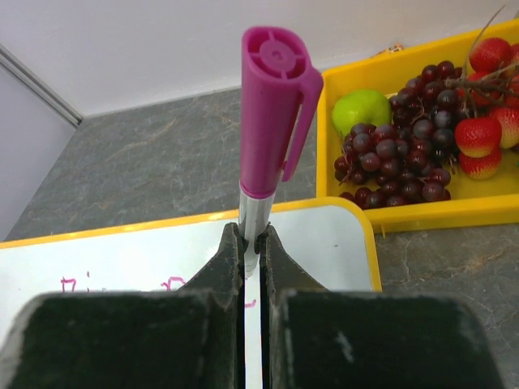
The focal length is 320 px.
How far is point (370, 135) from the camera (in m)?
0.353
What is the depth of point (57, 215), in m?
0.632
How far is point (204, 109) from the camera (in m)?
0.629
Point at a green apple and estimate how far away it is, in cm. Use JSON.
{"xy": [365, 105], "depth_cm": 38.3}
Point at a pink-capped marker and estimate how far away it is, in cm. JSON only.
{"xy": [281, 83], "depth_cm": 5.4}
